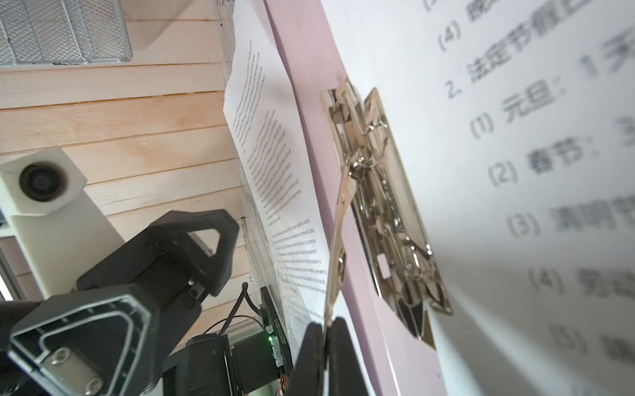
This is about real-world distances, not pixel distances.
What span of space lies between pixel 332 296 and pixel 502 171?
0.279ft

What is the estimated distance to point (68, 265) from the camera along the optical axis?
0.176m

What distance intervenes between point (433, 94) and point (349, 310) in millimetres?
121

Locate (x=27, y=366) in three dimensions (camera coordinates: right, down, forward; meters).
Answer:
(-0.145, 0.079, 0.149)

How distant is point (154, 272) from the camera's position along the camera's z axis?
0.200 m

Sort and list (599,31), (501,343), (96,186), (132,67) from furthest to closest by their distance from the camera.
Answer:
1. (96,186)
2. (132,67)
3. (501,343)
4. (599,31)

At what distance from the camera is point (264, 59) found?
0.591ft

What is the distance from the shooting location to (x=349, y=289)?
6.04 inches

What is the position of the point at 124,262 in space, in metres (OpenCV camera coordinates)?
(-0.123, 0.038, 0.186)

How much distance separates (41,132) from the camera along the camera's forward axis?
0.475 m

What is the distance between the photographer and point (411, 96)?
7.7 centimetres

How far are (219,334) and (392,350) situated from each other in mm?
352

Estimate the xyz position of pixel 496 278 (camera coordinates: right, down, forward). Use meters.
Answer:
(0.041, 0.017, 0.067)

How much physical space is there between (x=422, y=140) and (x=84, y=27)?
19.30 inches

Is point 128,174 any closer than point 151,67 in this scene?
No

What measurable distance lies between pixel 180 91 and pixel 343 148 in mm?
525

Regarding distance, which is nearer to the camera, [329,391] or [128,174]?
[329,391]

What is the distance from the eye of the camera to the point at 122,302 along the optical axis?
12.4 centimetres

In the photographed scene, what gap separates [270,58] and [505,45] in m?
0.148

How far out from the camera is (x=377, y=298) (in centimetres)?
12.6

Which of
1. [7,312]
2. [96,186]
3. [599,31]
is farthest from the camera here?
[96,186]

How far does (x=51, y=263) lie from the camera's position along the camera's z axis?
169mm

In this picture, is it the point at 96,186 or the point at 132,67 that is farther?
the point at 96,186
